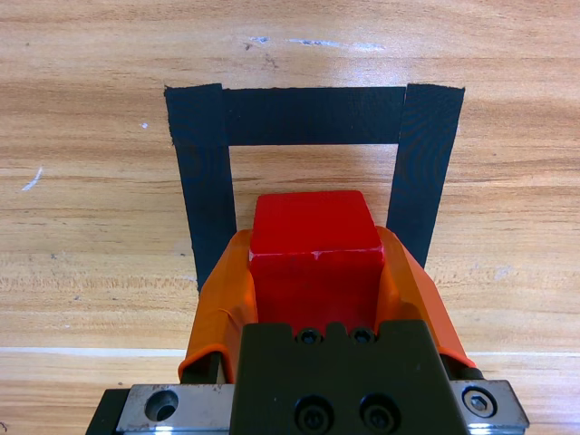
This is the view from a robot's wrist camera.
how far away is the surface at (546, 54) from the camera in this shot
Use a full sentence.
The image puts the surface at (546, 54) at a depth of 11.4 cm.

Please estimate how far the red cube at pixel (314, 249) lies from the surface at (310, 257). Use a full sentence.
Measured point to point, the red cube at pixel (314, 249) and the surface at (310, 257) are 0.3 cm apart.

Could you estimate how far the red cube at pixel (314, 249) is from the camera? Use a full sentence.
The red cube at pixel (314, 249) lies at roughly 10.6 cm from the camera.

What's the z-distance of the surface at (72, 221) from the camera? Use a full sentence.
The surface at (72, 221) appears at a camera distance of 14.8 cm.

From where this photo was taken, how far away is the surface at (186, 37)? Use a full sentence.
The image puts the surface at (186, 37) at a depth of 11.4 cm.

What's the z-distance of the surface at (500, 82) from the camera? Use a full sentence.
The distance between the lens and the surface at (500, 82) is 11.9 cm.

